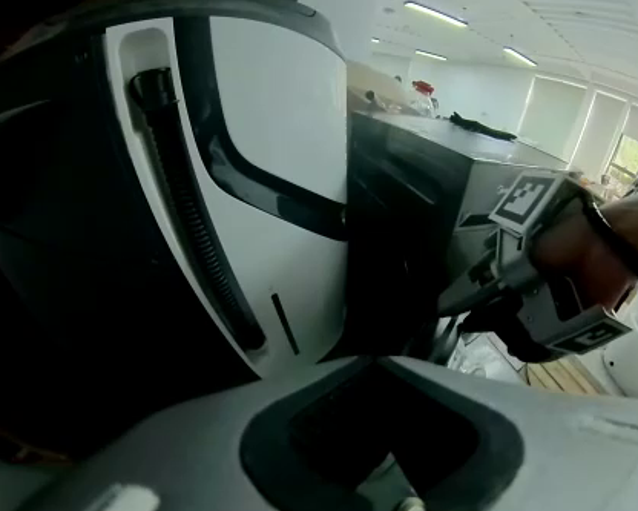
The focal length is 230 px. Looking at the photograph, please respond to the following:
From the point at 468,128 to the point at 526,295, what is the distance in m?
0.790

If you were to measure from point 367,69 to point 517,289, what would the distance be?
1.720 metres

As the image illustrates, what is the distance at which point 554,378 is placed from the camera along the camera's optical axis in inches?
30.70

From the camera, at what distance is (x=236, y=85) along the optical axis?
23.5cm

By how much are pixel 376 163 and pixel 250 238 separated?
0.404m

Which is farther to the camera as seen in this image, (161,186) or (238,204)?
(238,204)

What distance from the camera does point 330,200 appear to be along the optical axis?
434mm

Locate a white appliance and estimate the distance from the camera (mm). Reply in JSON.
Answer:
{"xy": [266, 152], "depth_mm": 306}

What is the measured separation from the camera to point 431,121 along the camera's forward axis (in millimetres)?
619

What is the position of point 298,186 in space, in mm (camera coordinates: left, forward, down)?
(35, 366, -110)

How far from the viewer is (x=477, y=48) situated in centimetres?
290.8

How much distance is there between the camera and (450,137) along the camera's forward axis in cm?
42.2

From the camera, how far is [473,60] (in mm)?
3493

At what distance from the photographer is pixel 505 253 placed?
0.518 feet

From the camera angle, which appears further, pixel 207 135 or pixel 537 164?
pixel 537 164

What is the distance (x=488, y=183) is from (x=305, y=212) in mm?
324

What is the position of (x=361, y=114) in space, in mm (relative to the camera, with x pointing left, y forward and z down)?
(-111, 602, -418)

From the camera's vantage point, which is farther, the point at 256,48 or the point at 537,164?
the point at 537,164
